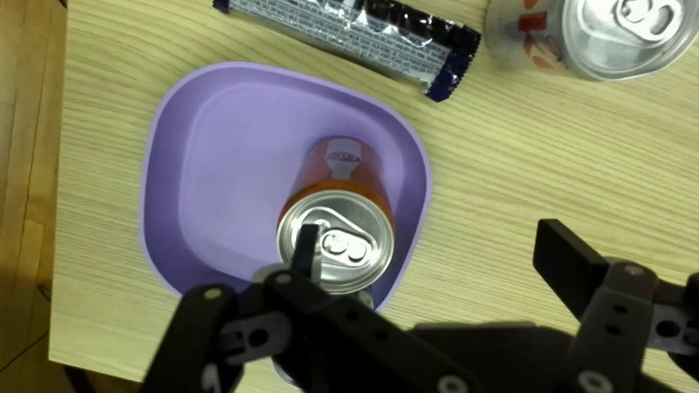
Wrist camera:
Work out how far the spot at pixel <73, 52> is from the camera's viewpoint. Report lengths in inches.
Approx. 10.2 inches.
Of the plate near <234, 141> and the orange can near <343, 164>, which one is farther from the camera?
The plate.
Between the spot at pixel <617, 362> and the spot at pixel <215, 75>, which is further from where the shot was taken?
The spot at pixel <215, 75>.
